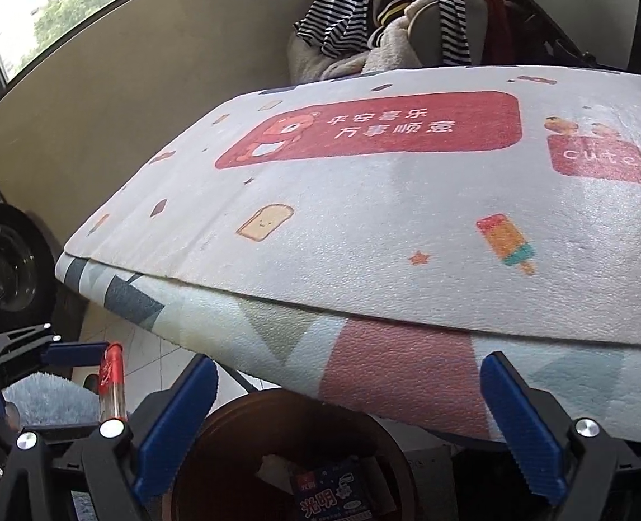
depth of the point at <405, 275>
about 7.5 inches

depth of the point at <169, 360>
about 35.9 inches

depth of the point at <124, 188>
about 21.6 inches

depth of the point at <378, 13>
about 29.2 inches

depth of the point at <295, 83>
about 40.2 inches

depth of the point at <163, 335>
about 9.6 inches

